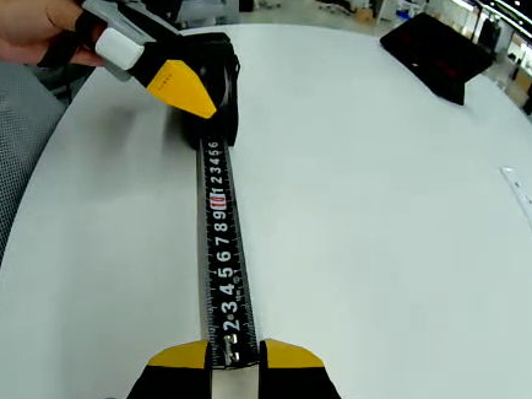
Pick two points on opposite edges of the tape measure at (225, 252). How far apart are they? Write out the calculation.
Real size ≈ 2.2 cm
Opposite edges: (201, 256), (242, 250)
Size in the image = sqrt((242 - 201)^2 + (256 - 250)^2) = 41 px
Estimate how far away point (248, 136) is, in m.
0.225
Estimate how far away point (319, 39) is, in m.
0.383
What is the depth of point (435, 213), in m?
0.179
